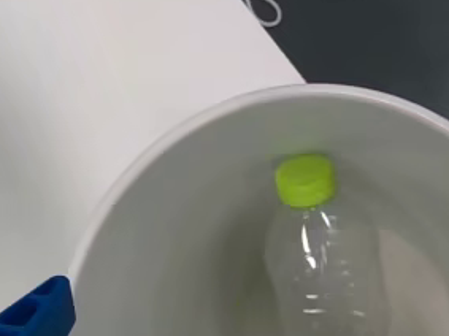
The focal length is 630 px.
To tow the lime cap near x=311, y=178 further from the centre of the photo, which side of it should the rope be tied to, left or right? Answer: right
Sorting detections by x descending, would the bottle near x=324, y=270 come before or after an object sitting exactly at the image centre? Answer: before
If you slide a card upward over the picture from the bottom, which of the lime cap near x=311, y=178 or the bottle near x=324, y=270 disappears later? Answer: the lime cap
